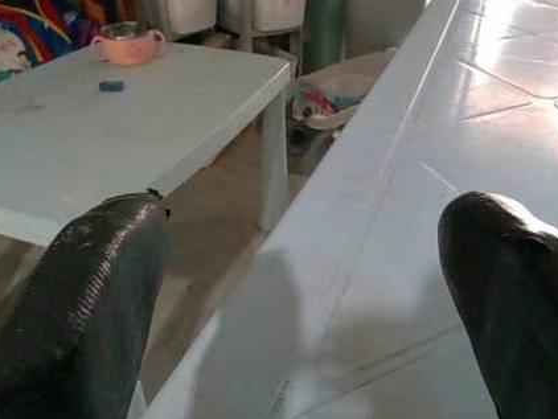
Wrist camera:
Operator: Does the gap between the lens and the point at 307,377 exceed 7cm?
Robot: Yes.
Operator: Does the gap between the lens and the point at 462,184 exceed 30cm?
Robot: No.
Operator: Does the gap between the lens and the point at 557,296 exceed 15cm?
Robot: No.
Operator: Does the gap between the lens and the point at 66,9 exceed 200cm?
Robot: No.
